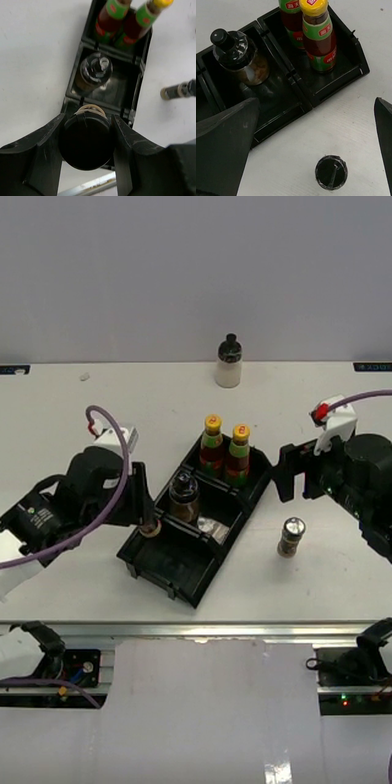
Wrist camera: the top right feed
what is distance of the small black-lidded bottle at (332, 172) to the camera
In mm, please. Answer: About 270 mm
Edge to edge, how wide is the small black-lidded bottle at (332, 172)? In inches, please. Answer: About 1.6 in
